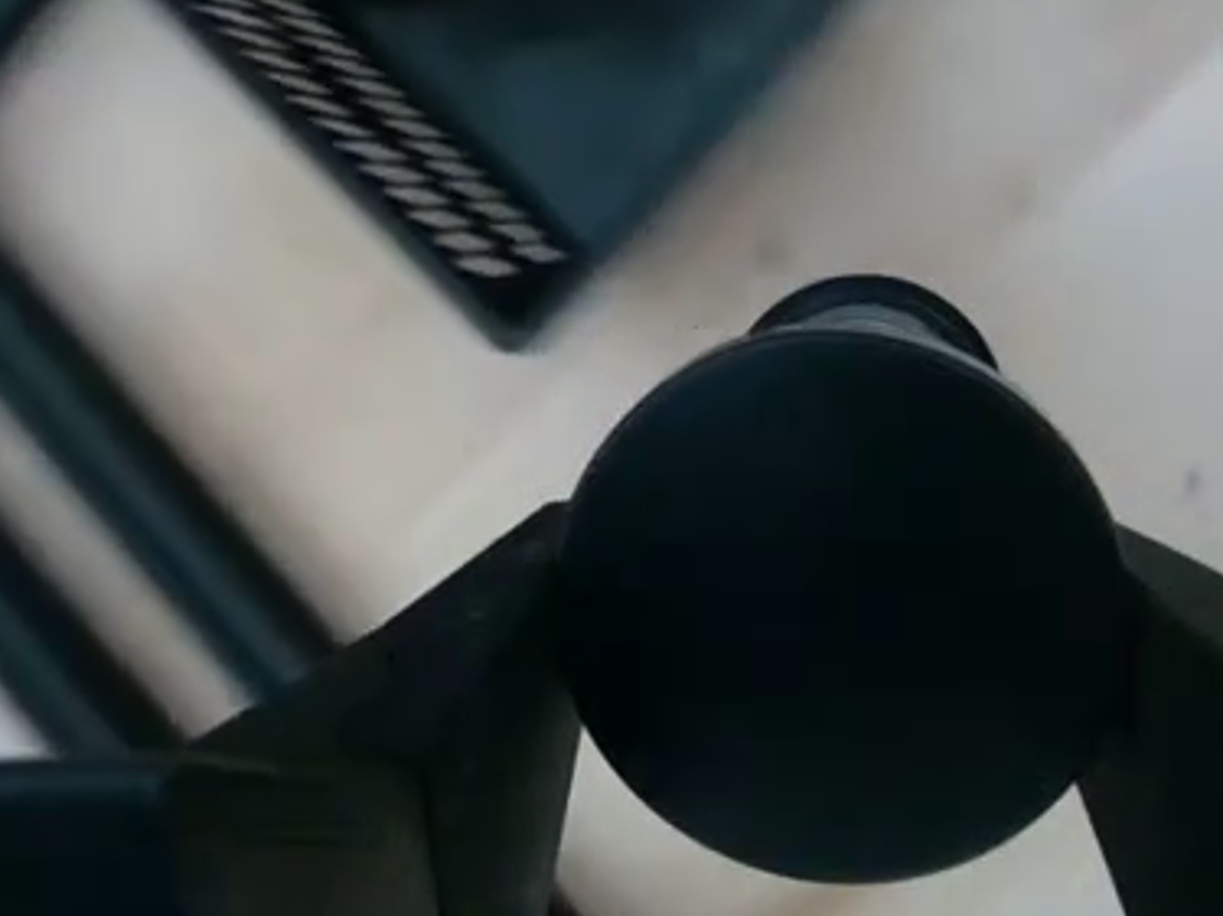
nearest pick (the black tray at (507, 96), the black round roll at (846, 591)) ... black round roll
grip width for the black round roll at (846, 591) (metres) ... 0.044
